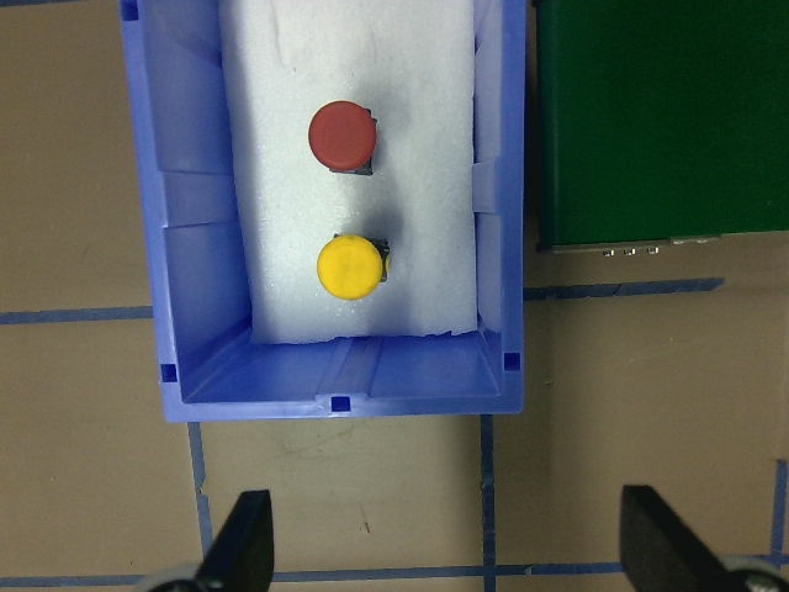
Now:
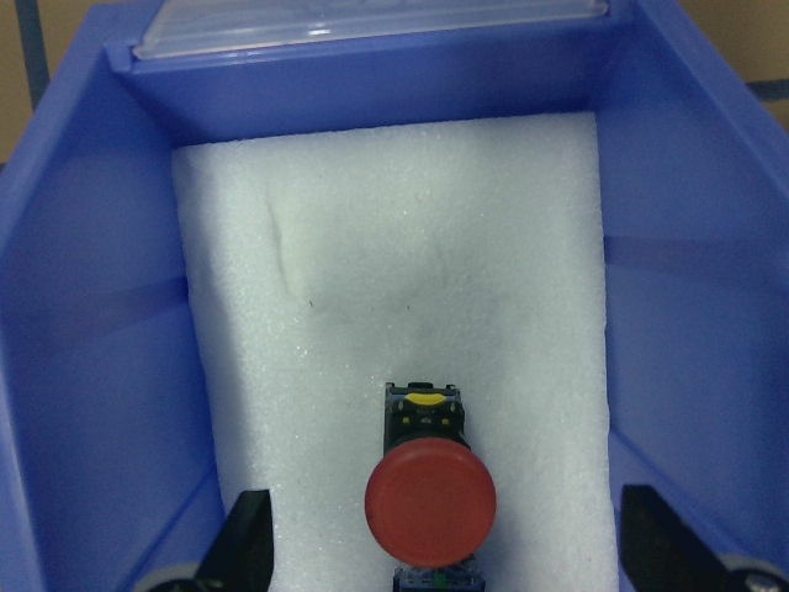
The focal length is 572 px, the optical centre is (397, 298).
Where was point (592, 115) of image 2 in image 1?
out of view
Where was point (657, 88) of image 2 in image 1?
out of view
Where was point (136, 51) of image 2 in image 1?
out of view
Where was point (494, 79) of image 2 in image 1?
out of view
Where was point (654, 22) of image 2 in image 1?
out of view
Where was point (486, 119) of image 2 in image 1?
out of view
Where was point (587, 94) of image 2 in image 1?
out of view
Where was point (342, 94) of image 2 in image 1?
out of view
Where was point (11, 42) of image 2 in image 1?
out of view
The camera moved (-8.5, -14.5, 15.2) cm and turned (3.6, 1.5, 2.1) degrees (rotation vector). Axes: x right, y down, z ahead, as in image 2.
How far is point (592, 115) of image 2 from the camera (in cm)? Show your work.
Same point in image 1: out of view, so can't triangulate
Estimated depth ≈ 22.8 cm
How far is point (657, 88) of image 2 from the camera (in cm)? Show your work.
Same point in image 1: out of view, so can't triangulate
Estimated depth ≈ 17.9 cm
